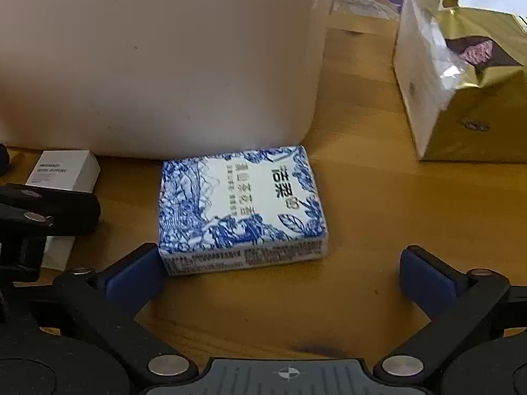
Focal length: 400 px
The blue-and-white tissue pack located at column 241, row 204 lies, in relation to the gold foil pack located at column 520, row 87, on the left side of it in the image.
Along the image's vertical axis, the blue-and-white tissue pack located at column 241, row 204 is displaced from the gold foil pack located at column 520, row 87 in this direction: down.
